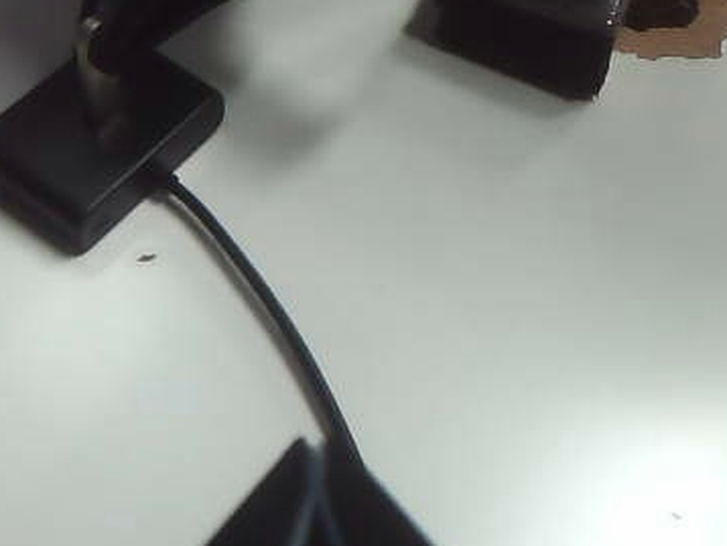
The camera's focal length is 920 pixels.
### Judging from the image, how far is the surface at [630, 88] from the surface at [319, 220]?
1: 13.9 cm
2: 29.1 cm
1

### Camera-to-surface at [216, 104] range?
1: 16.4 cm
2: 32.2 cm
2

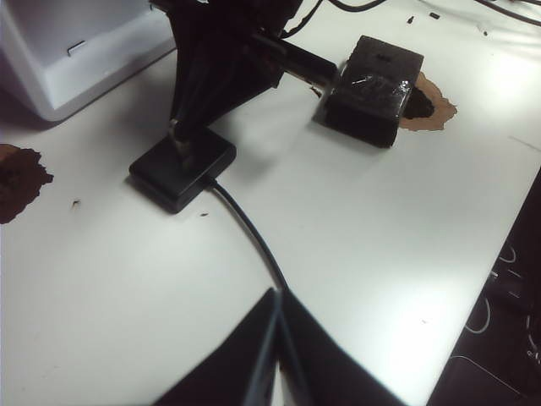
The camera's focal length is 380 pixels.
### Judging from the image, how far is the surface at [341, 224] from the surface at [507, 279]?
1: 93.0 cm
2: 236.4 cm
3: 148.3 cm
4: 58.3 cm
1

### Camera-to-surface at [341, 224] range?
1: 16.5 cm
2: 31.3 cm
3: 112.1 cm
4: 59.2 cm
2

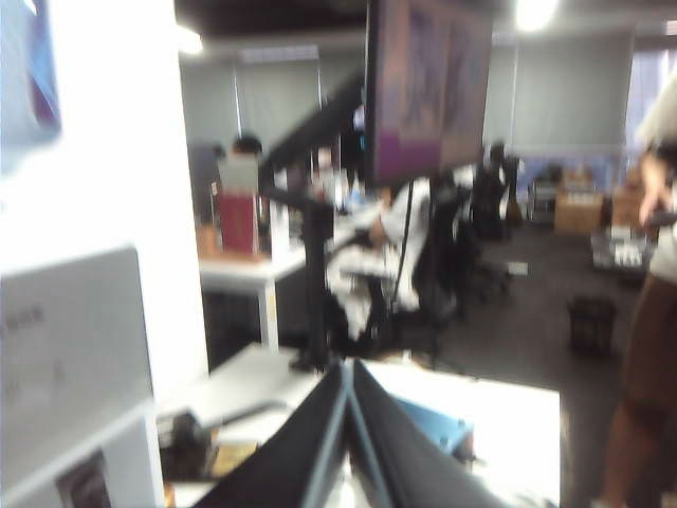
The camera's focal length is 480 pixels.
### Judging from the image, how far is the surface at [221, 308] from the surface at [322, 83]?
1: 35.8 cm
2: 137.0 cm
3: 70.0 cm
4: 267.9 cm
4

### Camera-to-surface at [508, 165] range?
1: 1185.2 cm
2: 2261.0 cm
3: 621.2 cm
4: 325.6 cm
4

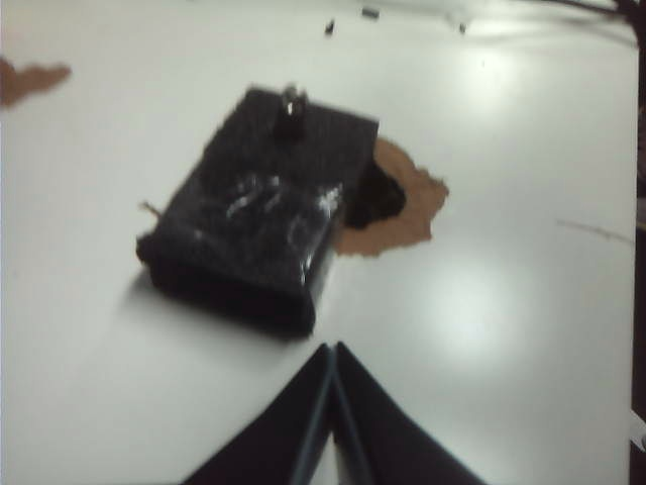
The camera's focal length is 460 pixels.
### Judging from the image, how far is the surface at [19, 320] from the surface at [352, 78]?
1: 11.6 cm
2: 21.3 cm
2

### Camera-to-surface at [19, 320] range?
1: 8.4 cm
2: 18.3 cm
2

